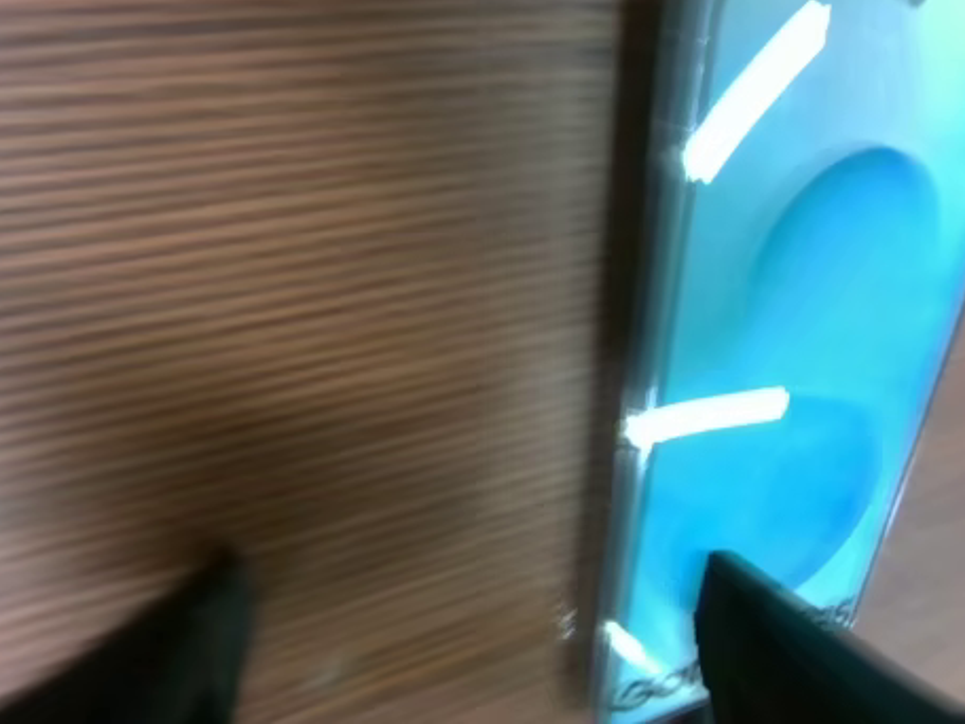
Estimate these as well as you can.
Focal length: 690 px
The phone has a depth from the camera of 9.1 cm.
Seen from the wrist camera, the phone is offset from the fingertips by 5.1 cm right.
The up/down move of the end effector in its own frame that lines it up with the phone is 6.5 cm up.
